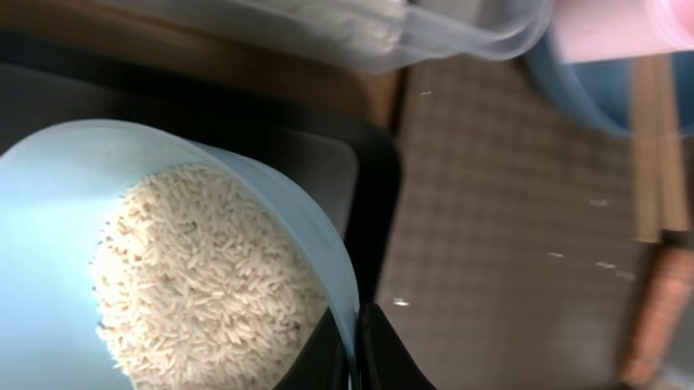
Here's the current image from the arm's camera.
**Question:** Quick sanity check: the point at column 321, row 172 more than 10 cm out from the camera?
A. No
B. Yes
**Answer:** B

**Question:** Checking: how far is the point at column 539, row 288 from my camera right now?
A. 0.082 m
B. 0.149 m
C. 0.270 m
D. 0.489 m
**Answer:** C

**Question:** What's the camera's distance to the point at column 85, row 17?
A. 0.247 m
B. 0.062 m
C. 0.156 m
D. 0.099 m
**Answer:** C

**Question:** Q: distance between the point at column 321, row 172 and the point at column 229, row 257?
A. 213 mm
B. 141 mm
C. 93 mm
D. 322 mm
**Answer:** C

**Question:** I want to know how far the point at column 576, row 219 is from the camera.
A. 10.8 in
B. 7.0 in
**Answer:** A

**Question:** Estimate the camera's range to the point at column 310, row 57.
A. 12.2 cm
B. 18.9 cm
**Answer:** B

